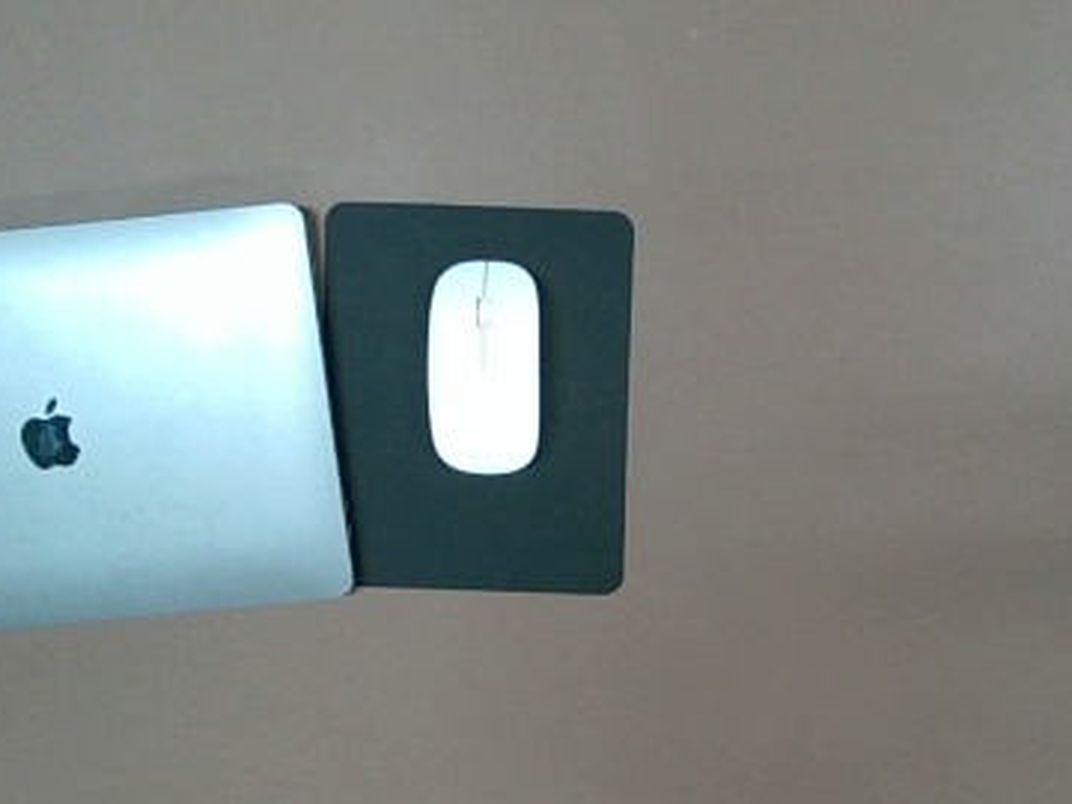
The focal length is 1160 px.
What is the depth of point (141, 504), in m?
0.615
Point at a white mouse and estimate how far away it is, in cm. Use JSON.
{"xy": [480, 337], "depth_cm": 60.9}
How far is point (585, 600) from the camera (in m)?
0.640
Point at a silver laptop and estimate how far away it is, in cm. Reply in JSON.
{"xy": [64, 421], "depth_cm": 60.8}
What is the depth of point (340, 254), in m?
0.612
